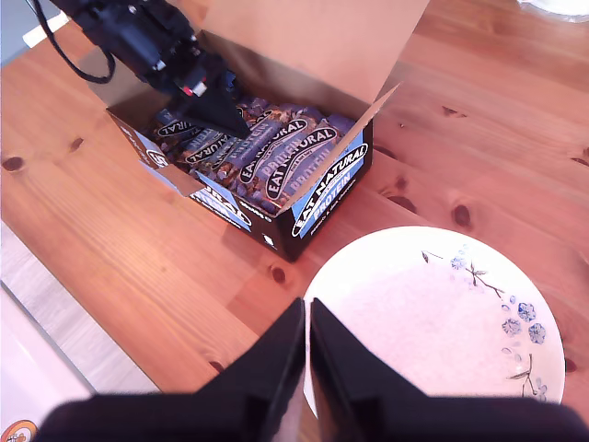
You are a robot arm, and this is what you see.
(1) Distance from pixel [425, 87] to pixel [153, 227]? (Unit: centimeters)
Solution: 35.3 centimeters
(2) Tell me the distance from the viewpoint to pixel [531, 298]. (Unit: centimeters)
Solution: 32.0 centimeters
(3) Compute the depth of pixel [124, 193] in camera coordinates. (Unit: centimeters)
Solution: 47.9 centimeters
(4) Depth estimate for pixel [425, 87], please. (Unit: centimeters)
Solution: 49.7 centimeters
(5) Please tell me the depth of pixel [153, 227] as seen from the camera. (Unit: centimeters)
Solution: 44.8 centimeters
